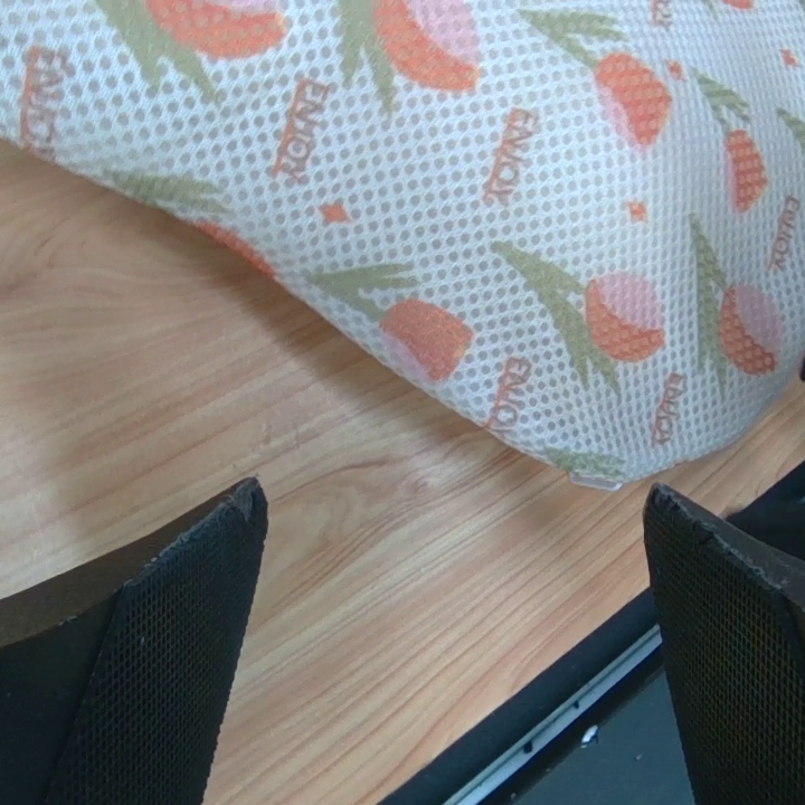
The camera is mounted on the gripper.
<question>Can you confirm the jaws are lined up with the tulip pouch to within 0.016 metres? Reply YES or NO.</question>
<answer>NO</answer>
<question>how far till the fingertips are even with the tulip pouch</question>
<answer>0.073 metres</answer>
